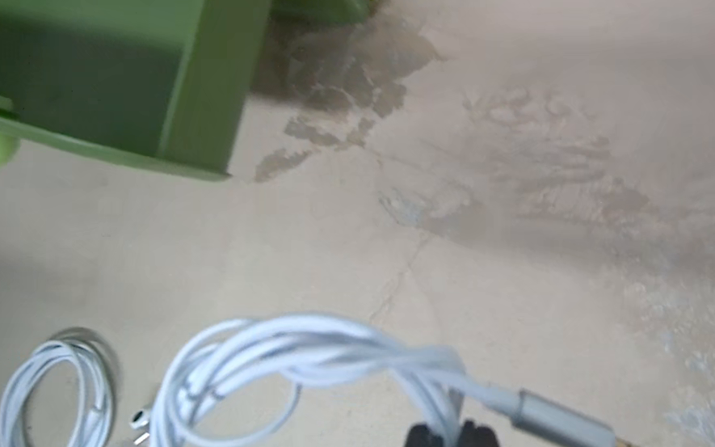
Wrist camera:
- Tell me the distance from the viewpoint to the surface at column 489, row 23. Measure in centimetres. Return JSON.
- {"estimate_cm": 27.4}
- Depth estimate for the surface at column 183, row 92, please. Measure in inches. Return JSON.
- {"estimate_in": 7.5}
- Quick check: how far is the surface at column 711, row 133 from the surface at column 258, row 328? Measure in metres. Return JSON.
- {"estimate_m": 0.214}
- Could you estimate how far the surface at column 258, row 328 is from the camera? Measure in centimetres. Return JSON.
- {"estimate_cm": 12.5}
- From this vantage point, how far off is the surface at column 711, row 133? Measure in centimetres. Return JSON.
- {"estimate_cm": 22.3}
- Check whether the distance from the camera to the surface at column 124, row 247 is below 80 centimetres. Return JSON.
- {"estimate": true}
